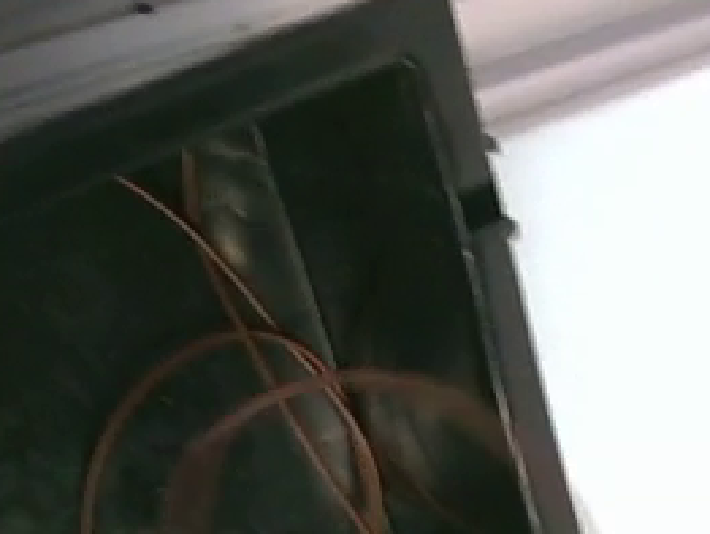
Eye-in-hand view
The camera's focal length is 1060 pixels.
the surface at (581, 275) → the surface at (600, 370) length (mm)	28
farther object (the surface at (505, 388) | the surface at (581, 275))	surface at (581, 275)
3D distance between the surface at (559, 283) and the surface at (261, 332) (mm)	81
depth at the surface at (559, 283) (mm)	272
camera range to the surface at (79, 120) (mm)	137
